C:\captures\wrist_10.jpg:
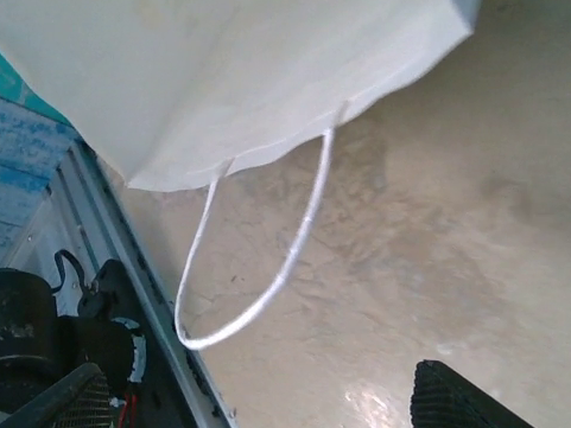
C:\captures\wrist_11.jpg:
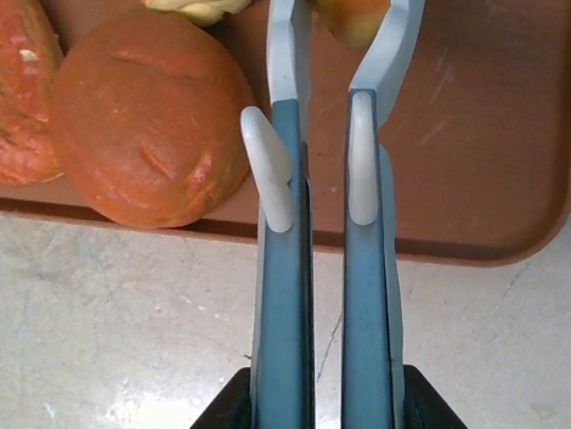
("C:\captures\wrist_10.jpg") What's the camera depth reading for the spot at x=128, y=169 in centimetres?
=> Looks like 29.3 centimeters.
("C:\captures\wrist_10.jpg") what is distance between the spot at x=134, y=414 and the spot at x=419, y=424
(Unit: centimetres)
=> It's about 31.2 centimeters.
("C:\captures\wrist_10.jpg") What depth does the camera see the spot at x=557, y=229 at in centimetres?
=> About 21.9 centimeters.
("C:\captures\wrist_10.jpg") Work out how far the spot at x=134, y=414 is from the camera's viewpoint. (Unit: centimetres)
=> Depth: 34.6 centimeters.
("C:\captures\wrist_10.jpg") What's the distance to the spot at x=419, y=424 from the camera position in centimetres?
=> I'd estimate 9.3 centimeters.
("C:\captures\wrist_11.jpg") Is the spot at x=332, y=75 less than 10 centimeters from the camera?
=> no
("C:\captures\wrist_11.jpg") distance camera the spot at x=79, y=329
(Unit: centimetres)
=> The spot at x=79, y=329 sits about 25.3 centimeters away.
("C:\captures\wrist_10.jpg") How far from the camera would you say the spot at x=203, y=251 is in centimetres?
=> Close to 36.5 centimeters.
